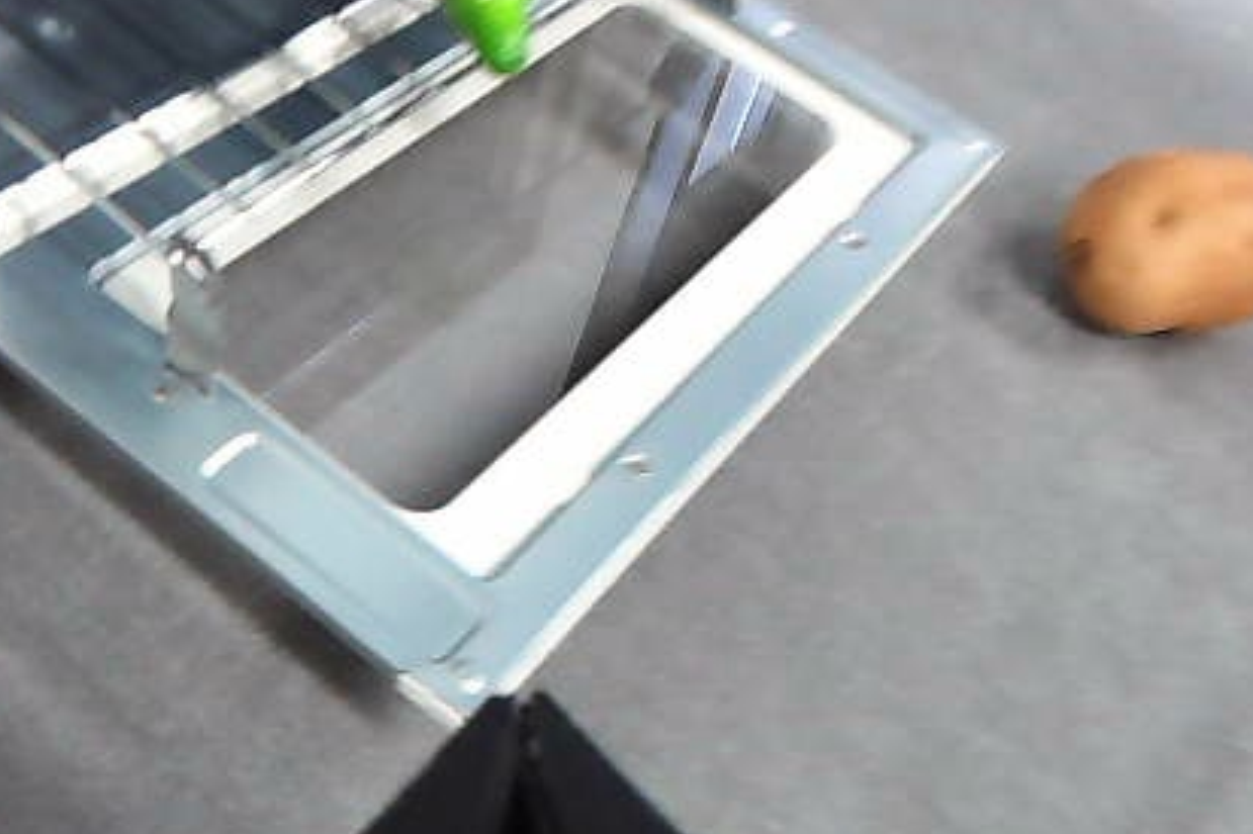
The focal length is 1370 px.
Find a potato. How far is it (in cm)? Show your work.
Position in the image: (1184, 235)
Endpoints: (1188, 149), (1199, 327)
Apparent span = √((1199 − 1188)² + (327 − 149)²) = 178 px
Actual span ≈ 6.0 cm
Distance = focal length × actual span ÷ apparent span = 1370 × 6.0 ÷ 178 = 46.2 cm
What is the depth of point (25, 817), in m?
0.299
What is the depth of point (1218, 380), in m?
0.487
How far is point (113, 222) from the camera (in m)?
0.345
